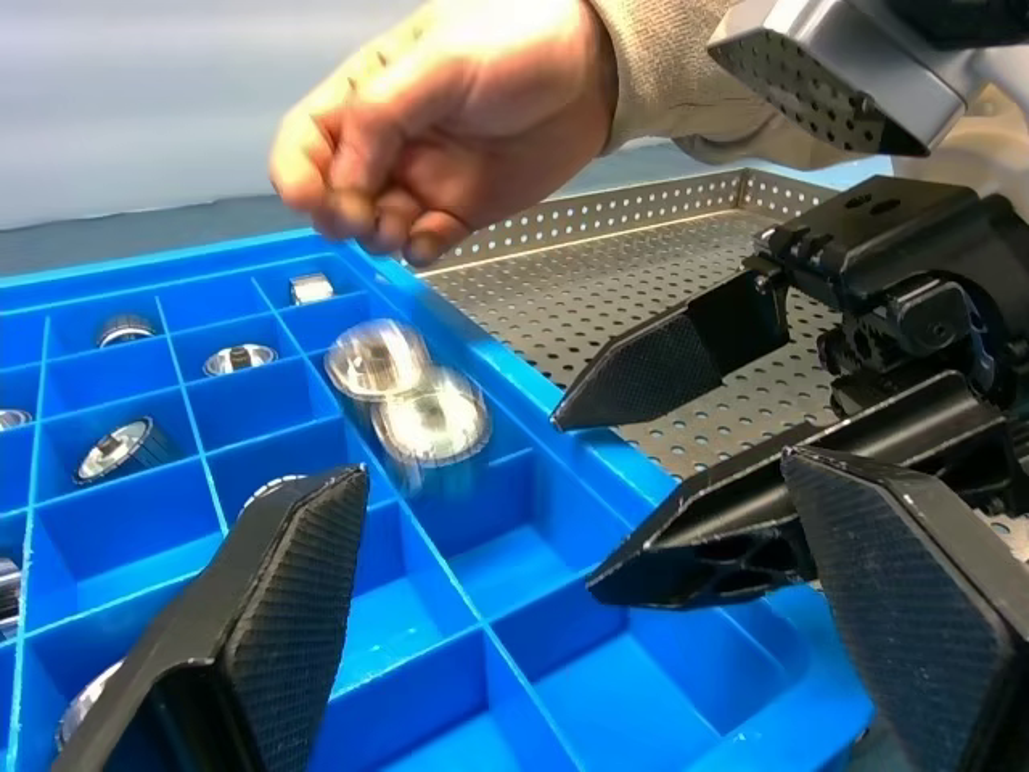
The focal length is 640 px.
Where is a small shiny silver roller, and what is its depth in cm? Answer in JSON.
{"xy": [251, 354], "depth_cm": 28.7}
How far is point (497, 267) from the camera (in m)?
0.460
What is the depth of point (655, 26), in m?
0.198
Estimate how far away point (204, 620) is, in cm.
6.4
